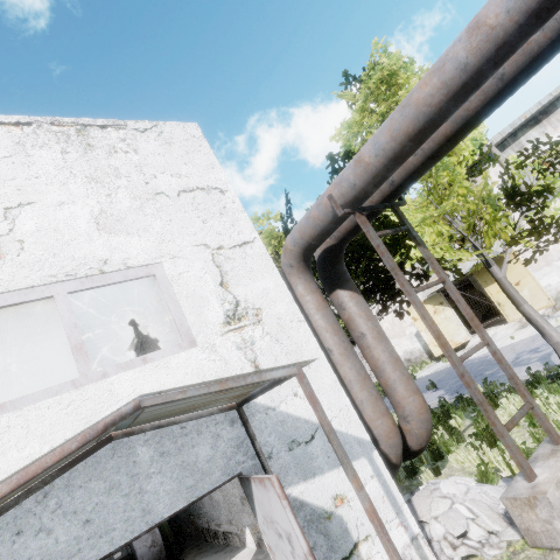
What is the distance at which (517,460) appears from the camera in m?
4.88

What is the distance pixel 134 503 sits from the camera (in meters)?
3.61

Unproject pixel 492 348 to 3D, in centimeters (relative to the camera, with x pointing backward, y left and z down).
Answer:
(-583, -314, 102)

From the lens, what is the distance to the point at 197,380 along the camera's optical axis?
4.57 metres

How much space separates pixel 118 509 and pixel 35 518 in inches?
28.2

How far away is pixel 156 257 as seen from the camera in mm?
5159

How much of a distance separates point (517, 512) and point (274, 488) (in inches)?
132

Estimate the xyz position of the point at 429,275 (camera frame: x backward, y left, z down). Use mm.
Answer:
(-13026, -4977, -133)

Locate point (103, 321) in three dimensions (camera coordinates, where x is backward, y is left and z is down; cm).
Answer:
(-1054, 521, 121)

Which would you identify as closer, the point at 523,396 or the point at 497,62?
the point at 497,62

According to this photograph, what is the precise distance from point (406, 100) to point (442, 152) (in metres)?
1.27

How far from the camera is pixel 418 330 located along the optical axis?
3028cm

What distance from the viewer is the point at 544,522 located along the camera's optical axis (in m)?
4.49

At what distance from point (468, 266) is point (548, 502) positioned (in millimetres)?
23045

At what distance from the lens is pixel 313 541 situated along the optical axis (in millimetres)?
4318

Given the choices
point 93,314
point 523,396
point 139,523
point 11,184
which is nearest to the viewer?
point 139,523

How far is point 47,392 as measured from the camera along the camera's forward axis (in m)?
3.72

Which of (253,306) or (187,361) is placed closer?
(187,361)

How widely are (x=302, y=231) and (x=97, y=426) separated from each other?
4732mm

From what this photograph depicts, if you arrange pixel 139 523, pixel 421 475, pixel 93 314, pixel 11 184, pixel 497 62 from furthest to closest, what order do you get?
pixel 93 314 → pixel 421 475 → pixel 11 184 → pixel 497 62 → pixel 139 523

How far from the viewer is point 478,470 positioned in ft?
21.8

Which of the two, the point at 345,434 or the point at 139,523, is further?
the point at 345,434

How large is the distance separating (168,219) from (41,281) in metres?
2.01
